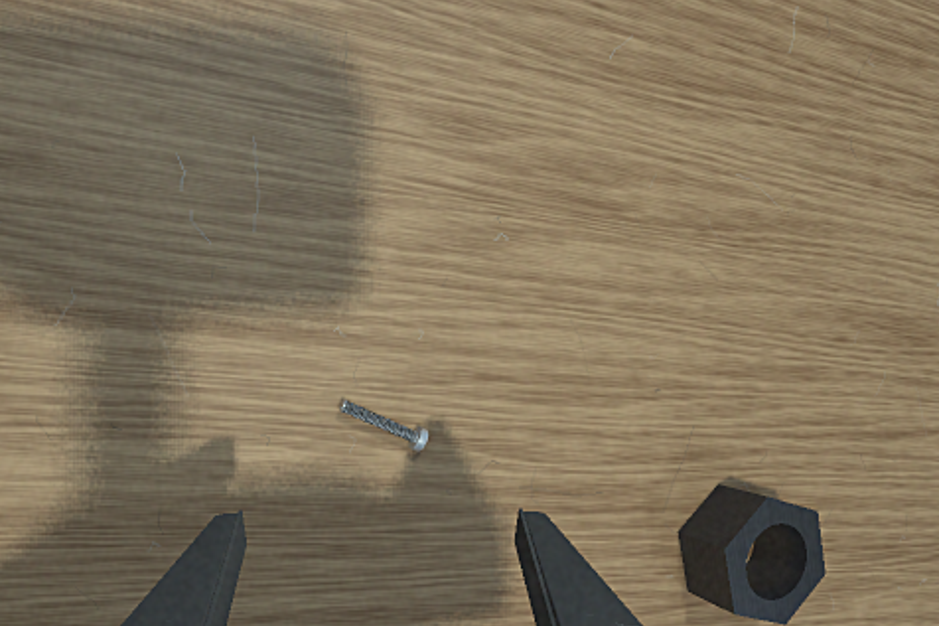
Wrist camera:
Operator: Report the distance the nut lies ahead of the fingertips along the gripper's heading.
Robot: 5.5 centimeters
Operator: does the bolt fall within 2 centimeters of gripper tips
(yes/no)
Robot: no
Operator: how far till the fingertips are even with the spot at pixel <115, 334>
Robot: 4.5 centimeters
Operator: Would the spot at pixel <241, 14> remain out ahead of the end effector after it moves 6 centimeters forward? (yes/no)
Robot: yes
